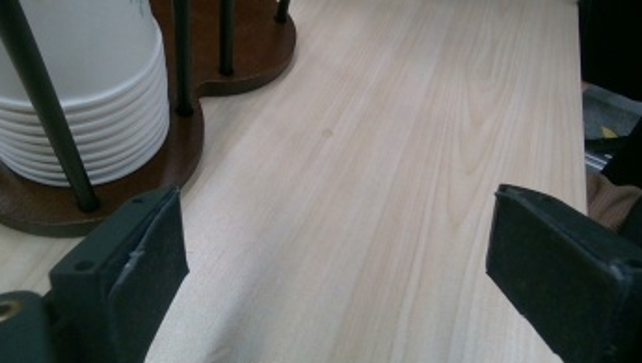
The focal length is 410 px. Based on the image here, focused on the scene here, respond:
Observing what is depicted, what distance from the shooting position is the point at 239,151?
20.3cm

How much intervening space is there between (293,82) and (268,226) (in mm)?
100

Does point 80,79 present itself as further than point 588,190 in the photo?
No

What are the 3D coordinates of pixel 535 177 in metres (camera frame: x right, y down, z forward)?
(0.124, -0.002, 0.240)

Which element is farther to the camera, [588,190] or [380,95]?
[588,190]

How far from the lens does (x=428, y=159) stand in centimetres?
23.0

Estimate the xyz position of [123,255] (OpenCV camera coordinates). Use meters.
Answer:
(-0.034, 0.013, 0.068)

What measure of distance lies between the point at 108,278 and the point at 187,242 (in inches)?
4.26

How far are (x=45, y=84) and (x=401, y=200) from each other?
159 mm

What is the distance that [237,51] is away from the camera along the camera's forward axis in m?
0.231

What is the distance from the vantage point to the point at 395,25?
0.305 meters

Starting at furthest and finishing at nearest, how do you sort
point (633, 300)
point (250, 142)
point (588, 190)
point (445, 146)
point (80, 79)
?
point (588, 190), point (445, 146), point (250, 142), point (80, 79), point (633, 300)

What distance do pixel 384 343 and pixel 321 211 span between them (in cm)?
6.4

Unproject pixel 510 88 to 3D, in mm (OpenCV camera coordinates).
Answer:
(132, -65, 289)

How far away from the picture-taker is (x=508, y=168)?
0.240 metres

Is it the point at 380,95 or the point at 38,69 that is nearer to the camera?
the point at 38,69

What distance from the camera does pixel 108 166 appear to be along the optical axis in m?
0.156

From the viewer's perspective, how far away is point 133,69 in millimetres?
137

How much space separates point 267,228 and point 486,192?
0.123 meters

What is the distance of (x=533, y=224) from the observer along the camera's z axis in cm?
8.2

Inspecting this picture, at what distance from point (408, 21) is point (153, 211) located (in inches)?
11.14

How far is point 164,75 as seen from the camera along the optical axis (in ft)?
0.542

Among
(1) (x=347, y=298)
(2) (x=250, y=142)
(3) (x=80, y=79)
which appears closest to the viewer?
(3) (x=80, y=79)
